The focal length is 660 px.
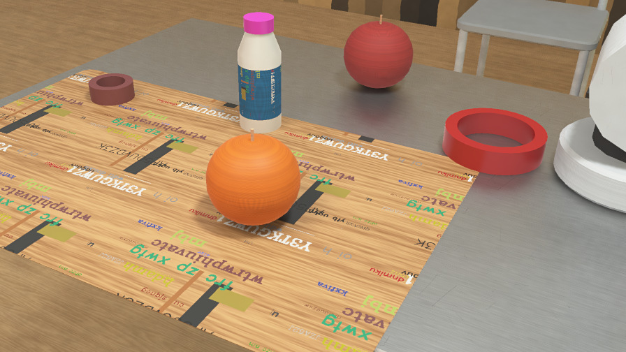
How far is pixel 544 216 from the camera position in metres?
0.572

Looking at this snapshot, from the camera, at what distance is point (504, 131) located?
2.293ft

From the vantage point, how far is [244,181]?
507 millimetres

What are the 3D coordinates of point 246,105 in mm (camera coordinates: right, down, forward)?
(-68, -72, 682)

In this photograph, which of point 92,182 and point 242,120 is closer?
point 92,182

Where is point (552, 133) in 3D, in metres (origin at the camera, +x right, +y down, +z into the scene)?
(0.257, -0.046, 0.712)

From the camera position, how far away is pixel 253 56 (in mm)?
652

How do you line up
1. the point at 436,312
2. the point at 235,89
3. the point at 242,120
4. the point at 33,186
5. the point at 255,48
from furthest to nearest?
the point at 235,89, the point at 242,120, the point at 255,48, the point at 33,186, the point at 436,312

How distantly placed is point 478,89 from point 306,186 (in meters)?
0.313

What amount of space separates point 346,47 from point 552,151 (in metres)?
0.263

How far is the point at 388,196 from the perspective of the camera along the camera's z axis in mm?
593

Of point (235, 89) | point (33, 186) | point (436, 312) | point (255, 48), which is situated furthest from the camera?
point (235, 89)

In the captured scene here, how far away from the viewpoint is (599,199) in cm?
58.5

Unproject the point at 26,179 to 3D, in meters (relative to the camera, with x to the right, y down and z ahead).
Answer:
(-0.261, 0.003, 0.605)

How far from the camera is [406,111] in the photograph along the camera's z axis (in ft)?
2.462

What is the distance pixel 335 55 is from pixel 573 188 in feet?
1.311

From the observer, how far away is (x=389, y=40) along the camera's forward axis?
0.757 meters

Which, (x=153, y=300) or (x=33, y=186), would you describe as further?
(x=33, y=186)

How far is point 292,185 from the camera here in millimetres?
525

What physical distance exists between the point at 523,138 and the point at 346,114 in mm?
191

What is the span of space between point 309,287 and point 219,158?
0.124m

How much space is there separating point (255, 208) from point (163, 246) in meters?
0.080
